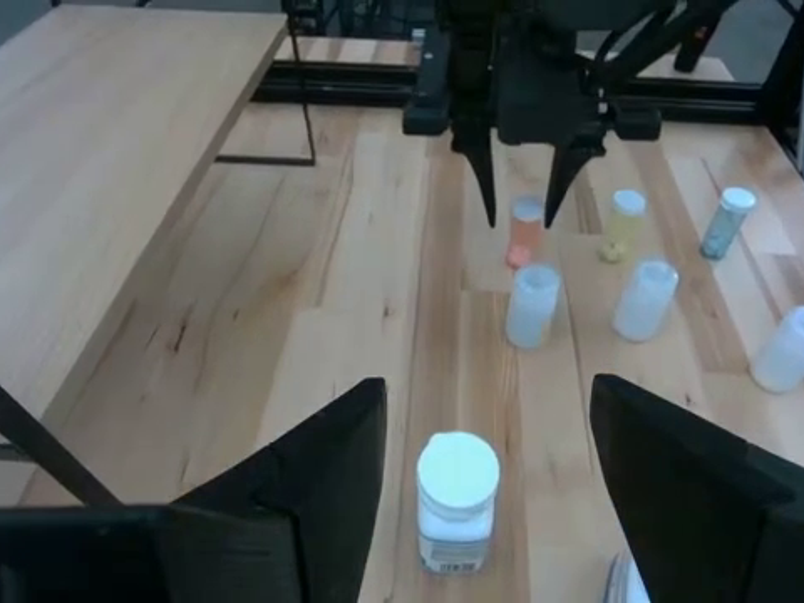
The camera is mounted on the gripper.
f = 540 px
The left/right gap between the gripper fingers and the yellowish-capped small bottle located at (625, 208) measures 5.5 inches to the right.
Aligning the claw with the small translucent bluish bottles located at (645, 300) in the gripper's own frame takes 5.4 inches to the right and 2.9 inches down.
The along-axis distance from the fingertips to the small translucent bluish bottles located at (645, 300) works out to 10.7 inches.
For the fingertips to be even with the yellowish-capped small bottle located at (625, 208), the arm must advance 13.5 inches.
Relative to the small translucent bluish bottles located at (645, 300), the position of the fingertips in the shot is lower.
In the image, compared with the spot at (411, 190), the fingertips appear lower.
